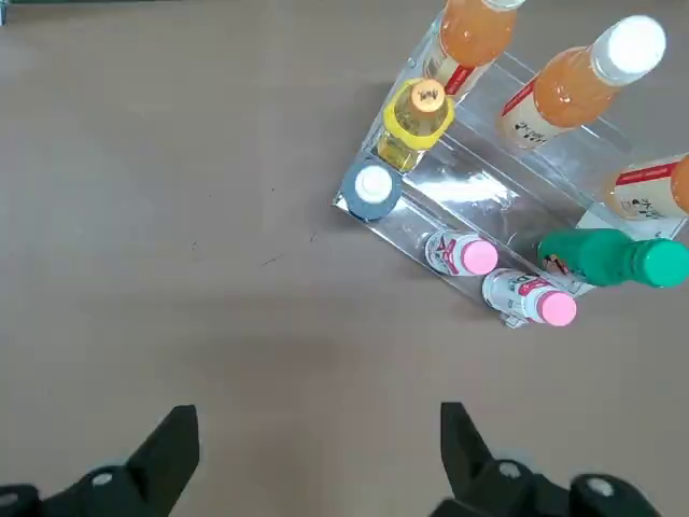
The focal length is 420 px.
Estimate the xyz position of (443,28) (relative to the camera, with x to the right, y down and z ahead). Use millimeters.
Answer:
(84, -202, 360)

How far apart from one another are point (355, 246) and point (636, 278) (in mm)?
386

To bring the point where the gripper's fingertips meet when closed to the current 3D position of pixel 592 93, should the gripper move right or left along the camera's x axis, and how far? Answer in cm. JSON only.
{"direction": "right", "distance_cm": 19.5}

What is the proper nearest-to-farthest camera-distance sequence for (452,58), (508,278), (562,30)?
1. (452,58)
2. (508,278)
3. (562,30)

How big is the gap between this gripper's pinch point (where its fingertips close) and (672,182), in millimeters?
389

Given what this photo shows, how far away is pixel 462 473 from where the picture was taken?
0.111 m

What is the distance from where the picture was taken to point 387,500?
0.698 metres

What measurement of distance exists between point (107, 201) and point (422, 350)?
571 millimetres

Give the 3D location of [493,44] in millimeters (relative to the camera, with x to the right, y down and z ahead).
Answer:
(123, -180, 345)

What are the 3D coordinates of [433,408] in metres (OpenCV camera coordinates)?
(0.144, 0.245, 0.687)

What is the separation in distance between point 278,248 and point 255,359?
18.8 cm

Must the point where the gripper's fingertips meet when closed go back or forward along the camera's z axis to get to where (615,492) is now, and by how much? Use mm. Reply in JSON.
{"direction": "back", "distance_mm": 69}

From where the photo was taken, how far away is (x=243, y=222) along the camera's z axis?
0.675 m

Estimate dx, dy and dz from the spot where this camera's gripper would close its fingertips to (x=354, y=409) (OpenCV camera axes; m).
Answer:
(0.023, 0.193, 0.534)

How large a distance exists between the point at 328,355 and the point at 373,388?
90 mm

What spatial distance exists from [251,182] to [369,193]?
0.949 ft

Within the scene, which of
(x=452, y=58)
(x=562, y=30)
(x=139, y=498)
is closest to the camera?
(x=139, y=498)

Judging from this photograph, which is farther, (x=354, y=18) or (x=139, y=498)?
(x=354, y=18)

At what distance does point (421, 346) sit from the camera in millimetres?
681

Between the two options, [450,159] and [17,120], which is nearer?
[450,159]

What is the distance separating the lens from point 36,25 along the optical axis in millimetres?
665

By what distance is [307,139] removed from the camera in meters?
0.664

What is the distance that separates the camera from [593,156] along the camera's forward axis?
0.466 meters

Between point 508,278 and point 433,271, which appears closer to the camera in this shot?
point 508,278

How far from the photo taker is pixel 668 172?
0.375 metres

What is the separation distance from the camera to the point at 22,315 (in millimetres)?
695

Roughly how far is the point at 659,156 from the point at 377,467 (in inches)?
26.63
